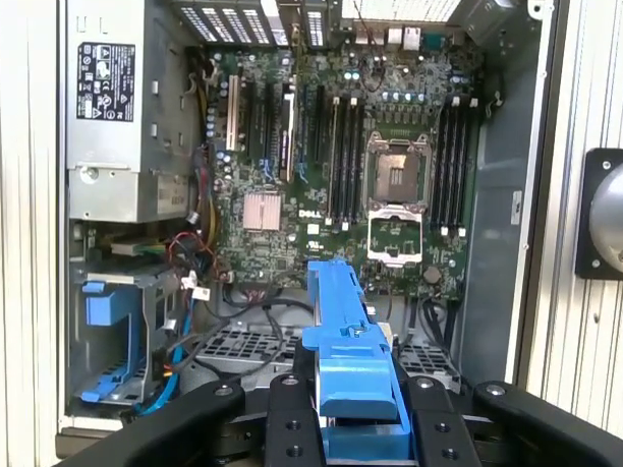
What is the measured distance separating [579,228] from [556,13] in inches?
11.18

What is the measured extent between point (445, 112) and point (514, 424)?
0.423 metres

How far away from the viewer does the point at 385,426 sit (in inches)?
3.98

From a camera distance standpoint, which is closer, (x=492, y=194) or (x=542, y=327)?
(x=492, y=194)

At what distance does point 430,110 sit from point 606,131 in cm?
22.3

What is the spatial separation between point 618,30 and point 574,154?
5.86 inches

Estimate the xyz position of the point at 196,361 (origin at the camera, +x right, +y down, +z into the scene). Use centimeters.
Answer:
(-12.1, 13.5, 42.3)

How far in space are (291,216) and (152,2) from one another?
257 millimetres

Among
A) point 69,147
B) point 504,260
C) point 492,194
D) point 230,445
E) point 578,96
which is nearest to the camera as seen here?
point 230,445

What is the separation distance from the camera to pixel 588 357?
0.514 metres

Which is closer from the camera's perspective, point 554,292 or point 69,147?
point 69,147

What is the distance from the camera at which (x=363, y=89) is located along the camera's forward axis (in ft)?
1.543

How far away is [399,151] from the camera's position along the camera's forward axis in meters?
0.477

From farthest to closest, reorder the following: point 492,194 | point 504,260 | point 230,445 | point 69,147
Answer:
point 492,194 → point 504,260 → point 69,147 → point 230,445

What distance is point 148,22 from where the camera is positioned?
1.119ft

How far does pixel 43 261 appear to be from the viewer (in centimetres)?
39.1

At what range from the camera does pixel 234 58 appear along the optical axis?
47.7cm

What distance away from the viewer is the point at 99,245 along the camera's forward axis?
39.5 centimetres

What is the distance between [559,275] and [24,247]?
61.2cm

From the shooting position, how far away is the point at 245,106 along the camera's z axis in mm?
478

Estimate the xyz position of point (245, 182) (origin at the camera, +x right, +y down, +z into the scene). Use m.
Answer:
(-0.080, -0.062, 0.490)

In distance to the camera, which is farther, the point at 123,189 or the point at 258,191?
the point at 258,191

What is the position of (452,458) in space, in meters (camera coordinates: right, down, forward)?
(0.030, 0.048, 0.085)
